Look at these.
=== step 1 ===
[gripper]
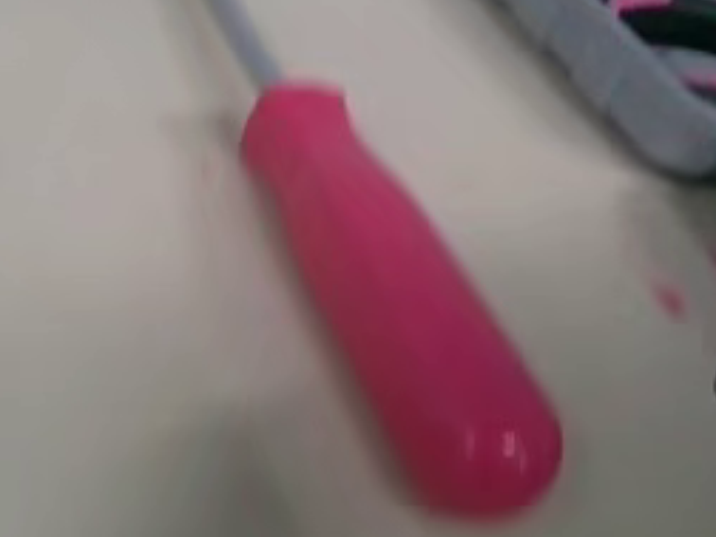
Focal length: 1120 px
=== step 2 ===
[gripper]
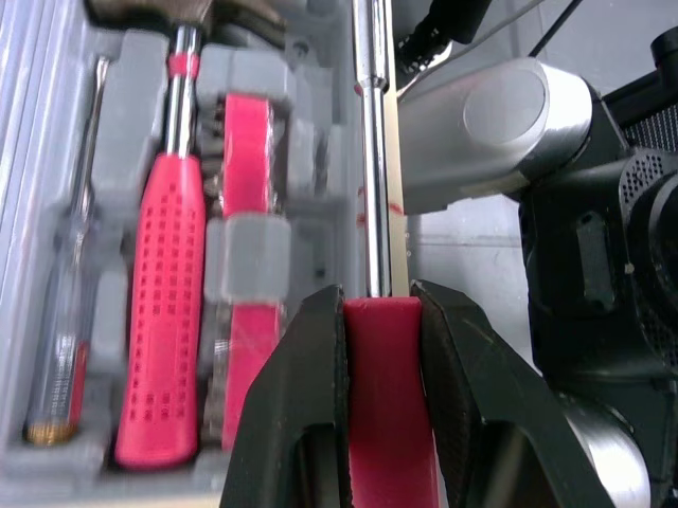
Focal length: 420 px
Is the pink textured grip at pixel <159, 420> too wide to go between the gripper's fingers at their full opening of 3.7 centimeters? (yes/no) No.
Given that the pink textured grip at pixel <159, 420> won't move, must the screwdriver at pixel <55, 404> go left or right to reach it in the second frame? Right.
